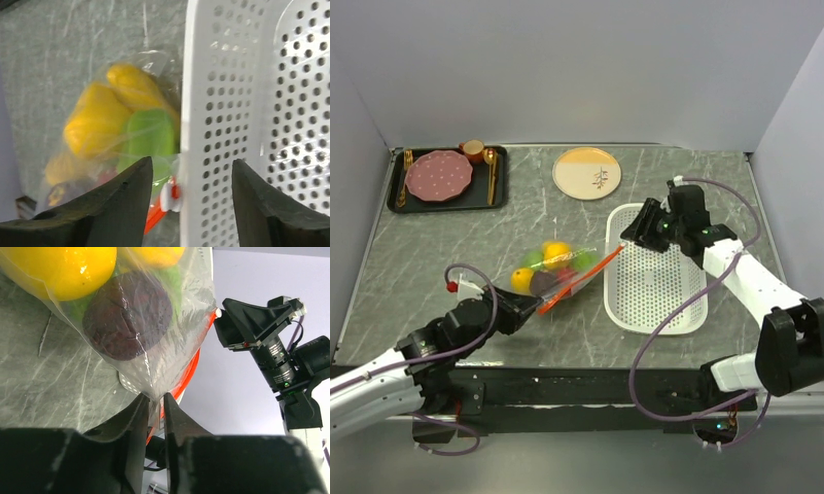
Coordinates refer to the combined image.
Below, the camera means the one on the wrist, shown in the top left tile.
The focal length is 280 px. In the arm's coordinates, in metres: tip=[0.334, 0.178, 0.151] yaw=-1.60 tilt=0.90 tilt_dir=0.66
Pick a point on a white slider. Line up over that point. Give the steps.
White slider: at (171, 193)
Spot straight below the gripper: (289, 125)
Offset right in the image ≈ -0.056 m
Offset up in the image ≈ -0.048 m
Image right, in the arm's axes = (cos(yaw), sin(yaw)) = (cos(-1.60), sin(-1.60)) = (-0.029, -1.000)
Image up, in the arm's axes = (-sin(yaw), cos(yaw)) = (1.000, -0.029)
Move = offset right × image right + offset up × image up = -0.056 × (-0.029, -1.000) + (-0.048) × (1.000, -0.029) = (-0.046, 0.057) m
Target = tip + move = (0.334, 0.178) + (-0.046, 0.057) = (0.288, 0.235) m
Length of the move = √((-0.046)² + 0.057²) = 0.073 m
Lined up to begin with (within 0.02 m)? 0.073 ≥ 0.02, so no
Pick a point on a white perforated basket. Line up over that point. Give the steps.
White perforated basket: at (202, 67)
Spot straight below the gripper: (289, 125)
Offset right in the image ≈ -0.037 m
Offset up in the image ≈ 0.050 m
Image right, in the arm's axes = (cos(yaw), sin(yaw)) = (cos(-1.60), sin(-1.60)) = (-0.029, -1.000)
Image up, in the arm's axes = (-sin(yaw), cos(yaw)) = (1.000, -0.029)
Move = offset right × image right + offset up × image up = -0.037 × (-0.029, -1.000) + 0.050 × (1.000, -0.029) = (0.051, 0.036) m
Target = tip + move = (0.334, 0.178) + (0.051, 0.036) = (0.385, 0.214) m
Length of the move = √(0.051² + 0.036²) = 0.062 m
Lined up to begin with (within 0.02 m)? 0.062 ≥ 0.02, so no
